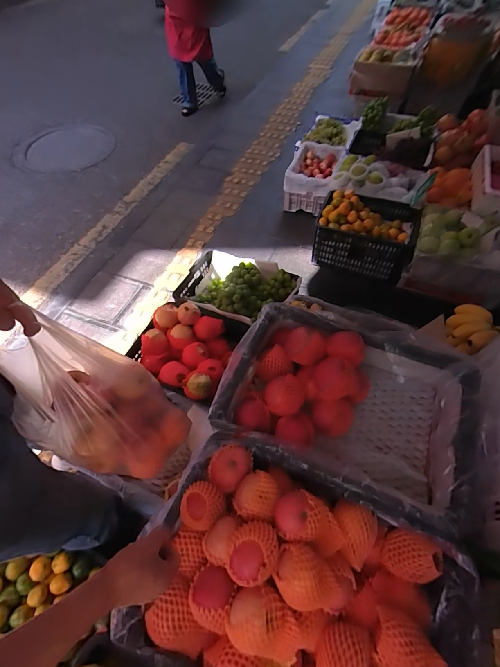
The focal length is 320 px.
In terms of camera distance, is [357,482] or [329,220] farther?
[329,220]

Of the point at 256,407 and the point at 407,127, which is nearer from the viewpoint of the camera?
the point at 256,407

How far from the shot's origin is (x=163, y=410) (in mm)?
640

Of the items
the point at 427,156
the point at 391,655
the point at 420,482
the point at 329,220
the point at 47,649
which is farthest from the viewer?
the point at 427,156

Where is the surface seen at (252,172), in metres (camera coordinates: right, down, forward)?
(0.016, -1.150, 2.267)

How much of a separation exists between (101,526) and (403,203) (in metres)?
1.832

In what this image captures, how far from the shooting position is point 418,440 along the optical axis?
705 mm

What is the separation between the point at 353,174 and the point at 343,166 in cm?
19.9

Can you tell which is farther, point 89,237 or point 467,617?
point 89,237

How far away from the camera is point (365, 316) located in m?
0.823

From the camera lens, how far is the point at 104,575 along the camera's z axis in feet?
1.252

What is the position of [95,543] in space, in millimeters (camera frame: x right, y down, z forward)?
(-373, 505, 762)

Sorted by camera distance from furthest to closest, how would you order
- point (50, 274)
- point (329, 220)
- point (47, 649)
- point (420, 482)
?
point (50, 274)
point (329, 220)
point (420, 482)
point (47, 649)

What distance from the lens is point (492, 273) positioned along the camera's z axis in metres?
1.397

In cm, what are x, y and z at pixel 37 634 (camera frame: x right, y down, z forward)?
(-21.8, 30.8, 32.4)

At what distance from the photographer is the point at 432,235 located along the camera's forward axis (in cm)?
141.3

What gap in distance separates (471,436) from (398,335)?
233mm

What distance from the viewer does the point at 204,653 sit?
0.470 m

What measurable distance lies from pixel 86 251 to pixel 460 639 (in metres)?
2.421

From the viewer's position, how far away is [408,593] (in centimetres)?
52.6

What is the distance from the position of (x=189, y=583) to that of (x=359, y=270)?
5.067 ft

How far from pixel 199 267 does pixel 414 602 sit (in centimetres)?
131.0

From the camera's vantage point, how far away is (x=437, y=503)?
567 mm
